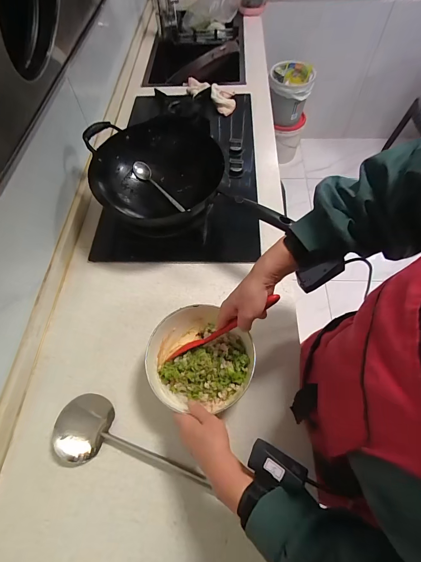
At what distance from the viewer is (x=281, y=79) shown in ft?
4.716

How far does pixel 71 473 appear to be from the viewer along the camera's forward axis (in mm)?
526

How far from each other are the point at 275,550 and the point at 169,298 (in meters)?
0.478

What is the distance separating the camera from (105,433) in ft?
1.785

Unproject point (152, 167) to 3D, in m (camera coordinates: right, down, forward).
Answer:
(-0.153, -0.300, 0.779)

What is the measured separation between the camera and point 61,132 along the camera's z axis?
2.407 feet

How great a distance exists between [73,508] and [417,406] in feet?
1.846

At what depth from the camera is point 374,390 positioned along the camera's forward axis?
261 millimetres

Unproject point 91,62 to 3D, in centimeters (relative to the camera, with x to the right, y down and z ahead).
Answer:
(-38.5, -70.8, 95.0)

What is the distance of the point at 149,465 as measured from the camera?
1.715ft

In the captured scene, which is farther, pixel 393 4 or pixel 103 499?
pixel 393 4

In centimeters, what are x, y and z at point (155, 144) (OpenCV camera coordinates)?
(-14.0, -35.0, 75.2)

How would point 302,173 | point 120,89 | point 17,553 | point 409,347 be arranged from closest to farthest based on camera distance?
point 409,347, point 17,553, point 120,89, point 302,173

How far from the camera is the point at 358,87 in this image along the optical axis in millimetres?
1318

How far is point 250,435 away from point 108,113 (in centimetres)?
114.1

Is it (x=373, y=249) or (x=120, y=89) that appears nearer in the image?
(x=373, y=249)

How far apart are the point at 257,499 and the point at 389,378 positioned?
22.3 centimetres

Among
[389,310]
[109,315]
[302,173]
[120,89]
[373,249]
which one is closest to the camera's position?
[389,310]

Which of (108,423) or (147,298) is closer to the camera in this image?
(108,423)

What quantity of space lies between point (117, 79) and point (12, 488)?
1.203 m

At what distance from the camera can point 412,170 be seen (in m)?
0.299

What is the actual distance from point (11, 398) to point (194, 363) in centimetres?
36.0

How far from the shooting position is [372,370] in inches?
10.59
